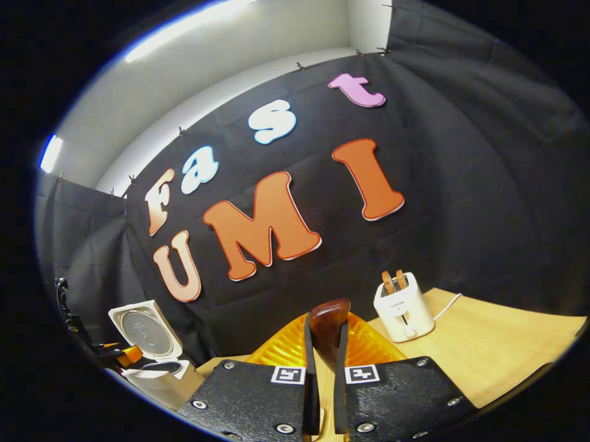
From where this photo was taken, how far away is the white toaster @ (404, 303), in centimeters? Its depth is about 36 centimeters.
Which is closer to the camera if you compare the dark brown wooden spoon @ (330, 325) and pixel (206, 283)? The nearer one is the dark brown wooden spoon @ (330, 325).
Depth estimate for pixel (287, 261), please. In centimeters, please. I'd estimate 64 centimeters.
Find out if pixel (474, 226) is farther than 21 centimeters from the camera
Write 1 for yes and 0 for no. 1
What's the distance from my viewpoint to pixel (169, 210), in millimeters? I'd estimate 775 millimeters.
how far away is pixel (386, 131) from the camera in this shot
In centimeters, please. Approximately 61 centimeters.
